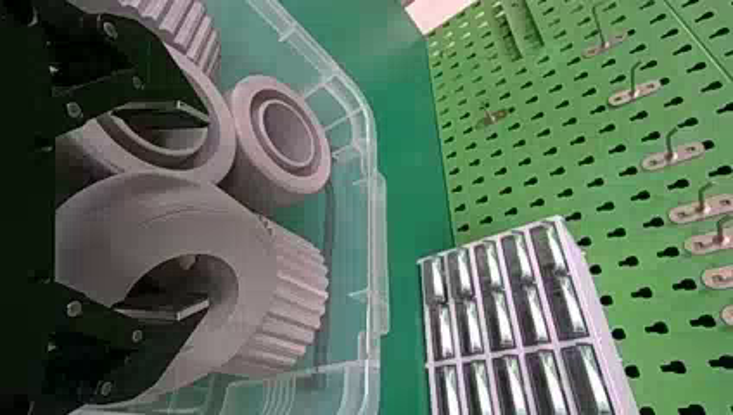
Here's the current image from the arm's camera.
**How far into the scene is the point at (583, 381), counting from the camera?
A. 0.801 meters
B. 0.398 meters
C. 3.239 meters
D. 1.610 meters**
B.

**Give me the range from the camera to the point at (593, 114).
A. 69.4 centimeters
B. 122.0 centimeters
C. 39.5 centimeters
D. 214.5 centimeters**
A.

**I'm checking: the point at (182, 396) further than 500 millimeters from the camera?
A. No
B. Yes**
A.

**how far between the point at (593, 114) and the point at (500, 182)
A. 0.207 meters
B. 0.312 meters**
A.

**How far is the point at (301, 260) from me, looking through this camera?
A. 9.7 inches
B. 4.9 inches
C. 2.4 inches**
A.

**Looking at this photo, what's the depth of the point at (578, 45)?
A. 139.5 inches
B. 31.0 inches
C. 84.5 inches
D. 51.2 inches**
B.

